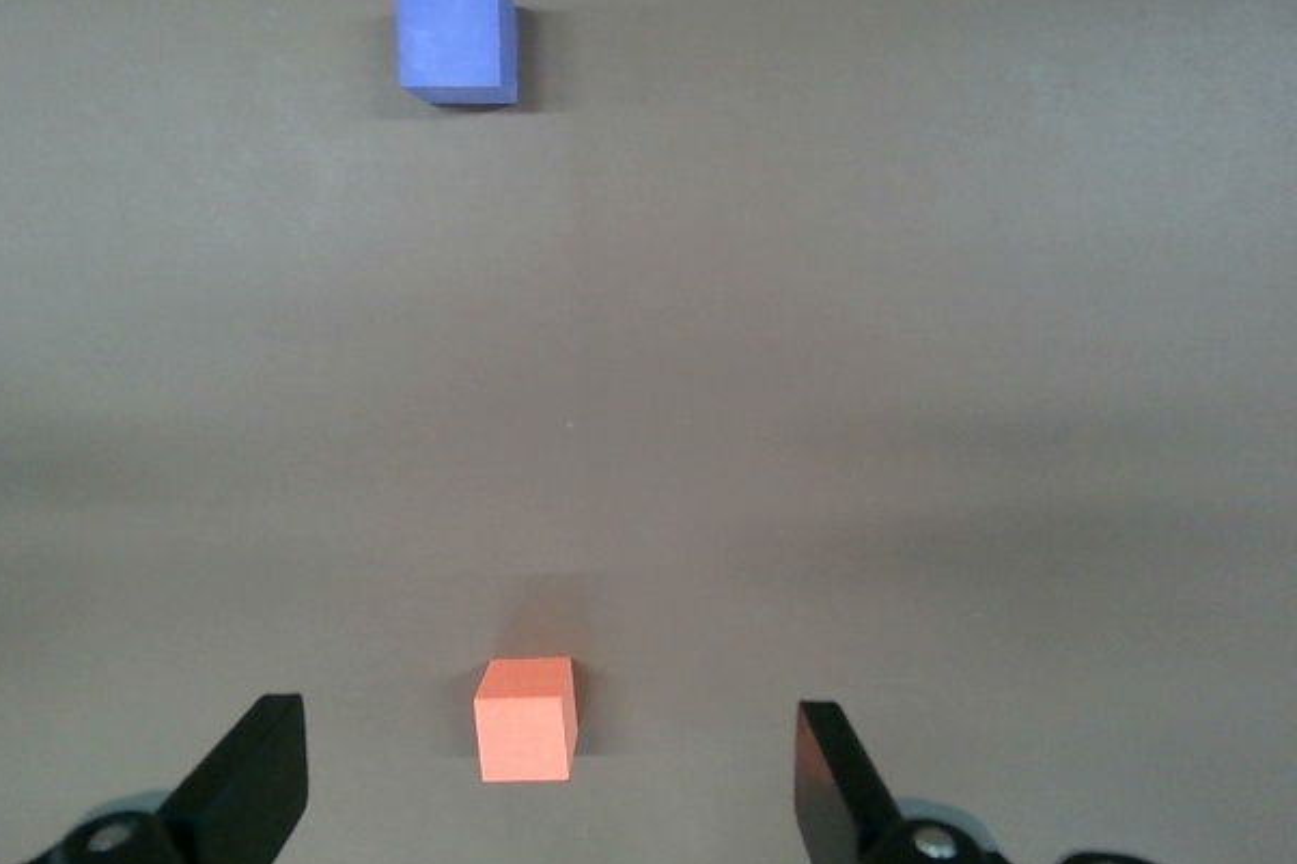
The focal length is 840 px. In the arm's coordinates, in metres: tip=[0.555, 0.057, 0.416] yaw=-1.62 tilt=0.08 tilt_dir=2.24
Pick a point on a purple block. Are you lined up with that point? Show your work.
Purple block: pixel (455, 37)
Going straight down, the gripper lands at: (630, 395)
Error right in the picture ~ -0.096 m
Error up in the picture ~ 0.220 m
Picture right, in the arm's axes = (cos(yaw), sin(yaw)) = (cos(-1.62), sin(-1.62)) = (-0.049, -0.999)
Picture up, in the arm's axes = (-sin(yaw), cos(yaw)) = (0.999, -0.049)
Move = error right * picture right + error up * picture up = -0.096 * (-0.049, -0.999) + 0.220 * (0.999, -0.049) = (0.224, 0.085) m
New position = tip + move = (0.555, 0.057) + (0.224, 0.085) = (0.779, 0.142) m
Length of the move = sqrt(0.224**2 + 0.085**2) = 0.240 m
Lined up (within 0.02 m)? 0.240 >= 0.02, so no
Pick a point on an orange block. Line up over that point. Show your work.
Orange block: pixel (524, 720)
Going straight down, the gripper lands at: (630, 395)
Error right in the picture ~ -0.072 m
Error up in the picture ~ -0.215 m
Picture right, in the arm's axes = (cos(yaw), sin(yaw)) = (cos(-1.62), sin(-1.62)) = (-0.049, -0.999)
Picture up, in the arm's axes = (-sin(yaw), cos(yaw)) = (0.999, -0.049)
Move = error right * picture right + error up * picture up = -0.072 * (-0.049, -0.999) + (-0.215) * (0.999, -0.049) = (-0.211, 0.082) m
New position = tip + move = (0.555, 0.057) + (-0.211, 0.082) = (0.344, 0.139) m
Length of the move = sqrt((-0.211)**2 + 0.082**2) = 0.226 m
Lined up already (within 0.02 m)? 0.226 >= 0.02, so no
